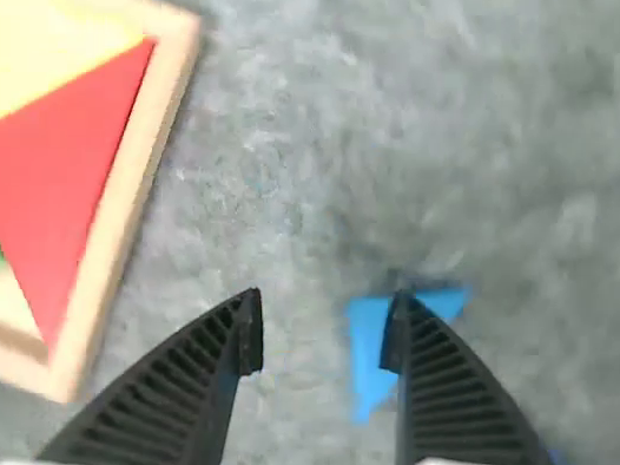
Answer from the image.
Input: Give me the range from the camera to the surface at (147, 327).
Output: 17 centimeters.
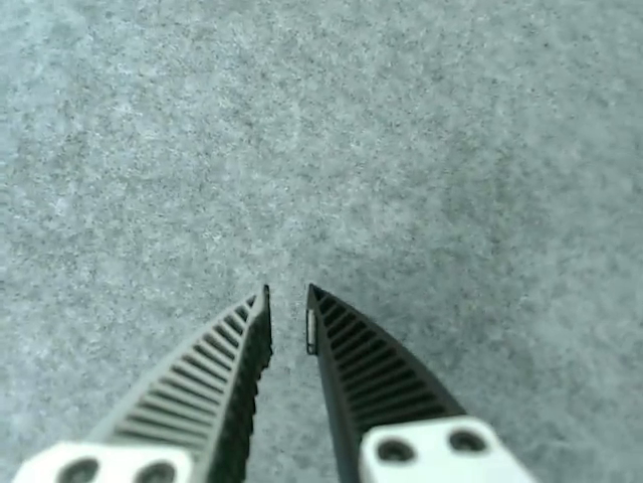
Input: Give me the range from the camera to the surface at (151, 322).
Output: 17 centimeters.
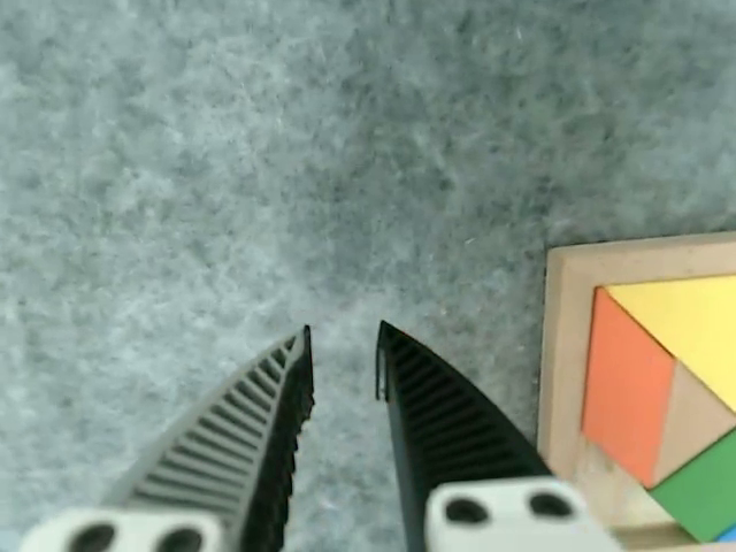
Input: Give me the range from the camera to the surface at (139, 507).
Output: 8 centimeters.
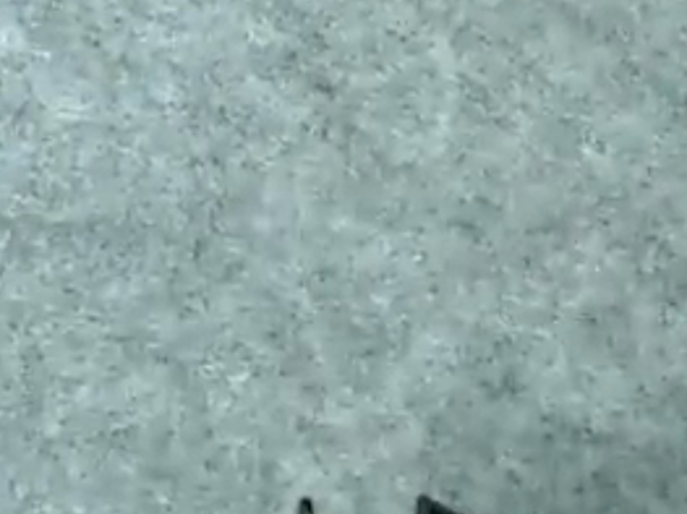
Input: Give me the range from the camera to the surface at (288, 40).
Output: 20 centimeters.
